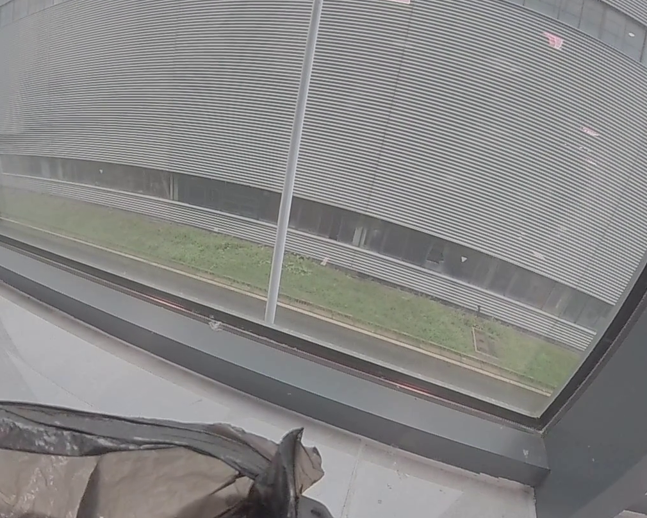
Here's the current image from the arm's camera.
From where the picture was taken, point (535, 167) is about 12.9 in away.
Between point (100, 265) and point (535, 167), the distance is 26.1 in.
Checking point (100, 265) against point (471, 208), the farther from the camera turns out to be point (100, 265).
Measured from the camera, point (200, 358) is 16.2 in away.
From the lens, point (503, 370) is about 15.9 in away.
